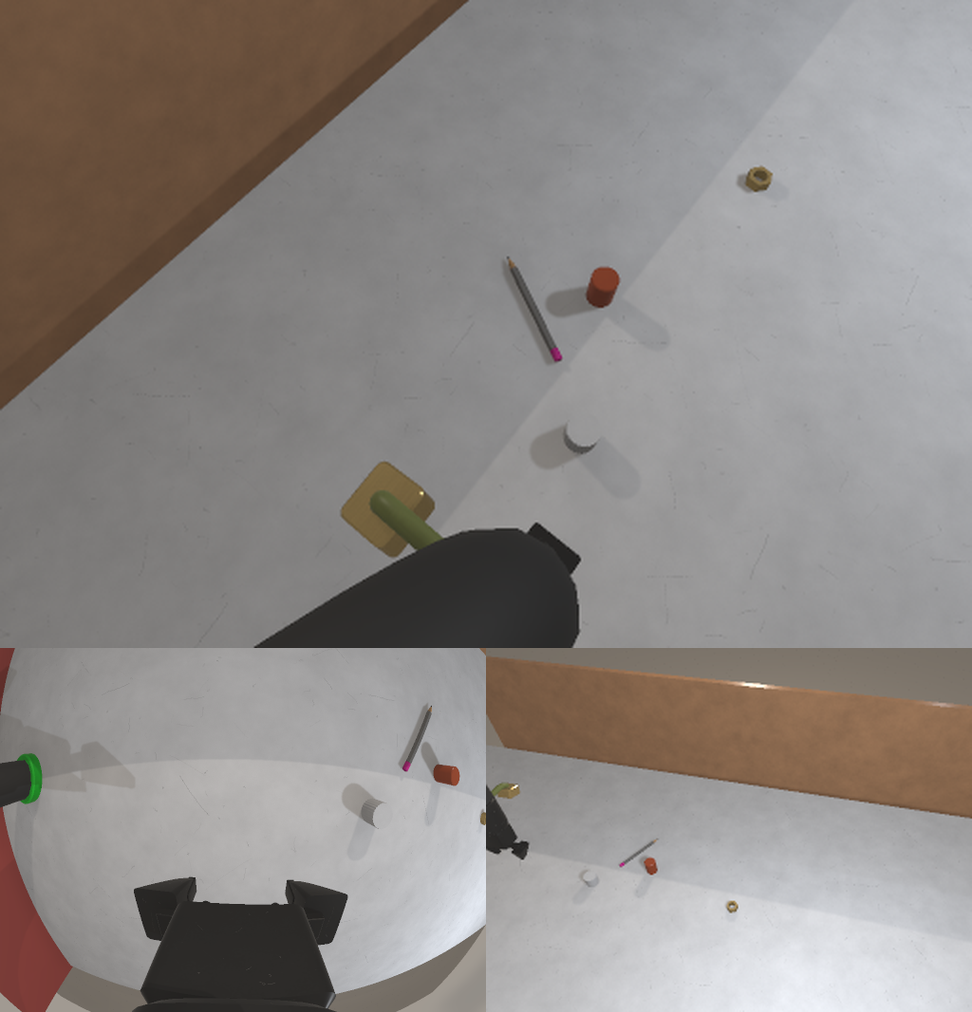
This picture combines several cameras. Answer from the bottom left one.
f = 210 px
Measured from the camera, point (261, 719) is 20.9cm away.
Looking through the camera, the cylinder at (447, 774) is about 19.1cm away.
The distance from the camera to the cap at (377, 813) is 21.4cm.
